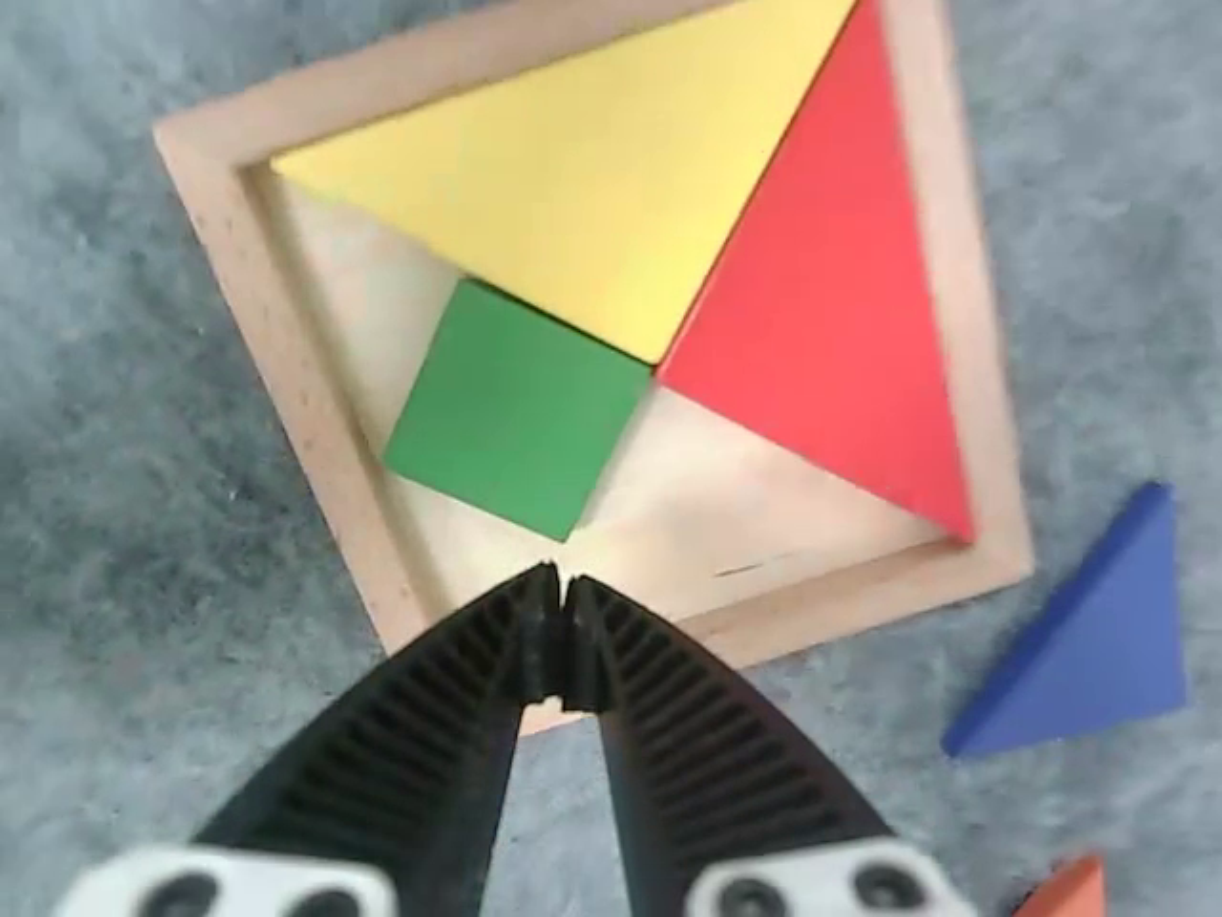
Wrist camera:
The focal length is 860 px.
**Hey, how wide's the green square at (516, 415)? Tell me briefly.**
roughly 1.4 inches

